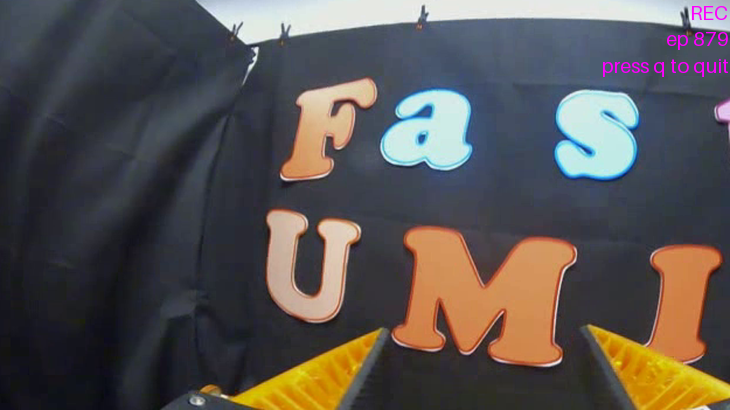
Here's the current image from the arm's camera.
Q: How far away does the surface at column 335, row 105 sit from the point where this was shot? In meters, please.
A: 1.036 m
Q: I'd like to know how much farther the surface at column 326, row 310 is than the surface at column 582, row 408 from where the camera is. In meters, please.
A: 0.322 m
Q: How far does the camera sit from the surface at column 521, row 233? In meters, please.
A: 0.703 m
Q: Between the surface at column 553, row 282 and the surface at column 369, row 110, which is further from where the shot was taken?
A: The surface at column 369, row 110
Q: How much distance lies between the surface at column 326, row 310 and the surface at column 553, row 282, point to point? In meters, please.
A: 0.515 m
